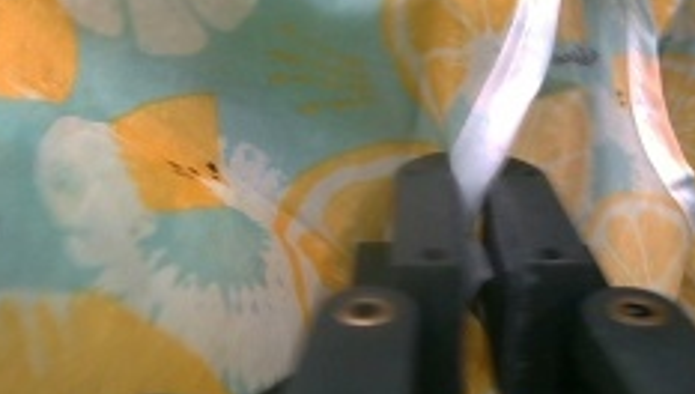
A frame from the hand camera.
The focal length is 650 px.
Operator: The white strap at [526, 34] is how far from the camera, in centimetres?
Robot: 11.7 centimetres
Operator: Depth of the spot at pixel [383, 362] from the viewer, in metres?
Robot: 0.064 metres
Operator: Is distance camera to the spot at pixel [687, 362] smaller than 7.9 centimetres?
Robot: yes
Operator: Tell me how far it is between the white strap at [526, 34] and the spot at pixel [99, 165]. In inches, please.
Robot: 3.1 inches
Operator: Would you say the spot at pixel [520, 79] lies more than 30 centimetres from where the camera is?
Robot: no
